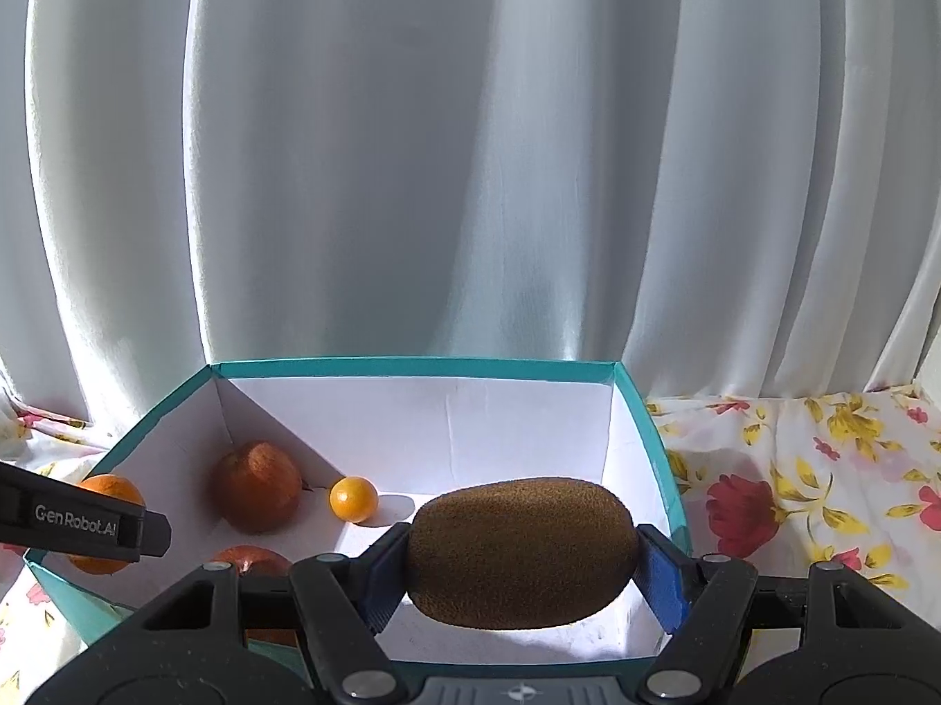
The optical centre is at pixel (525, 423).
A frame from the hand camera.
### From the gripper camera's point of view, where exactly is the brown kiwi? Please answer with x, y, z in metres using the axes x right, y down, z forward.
0.000, 0.033, 0.117

